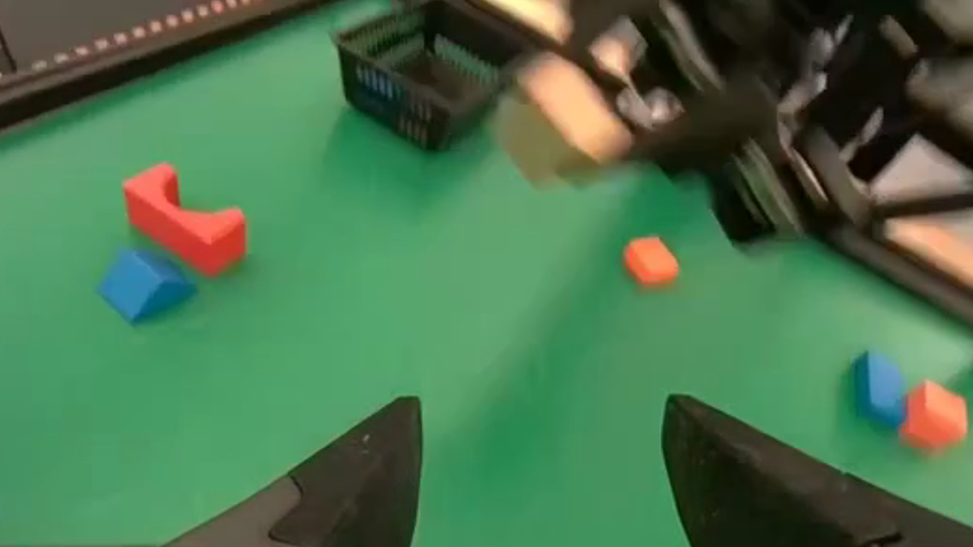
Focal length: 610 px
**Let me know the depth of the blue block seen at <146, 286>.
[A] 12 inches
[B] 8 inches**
[A]

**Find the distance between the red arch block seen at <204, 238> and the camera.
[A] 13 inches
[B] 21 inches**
[A]

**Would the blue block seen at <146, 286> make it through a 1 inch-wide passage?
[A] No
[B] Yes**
[A]

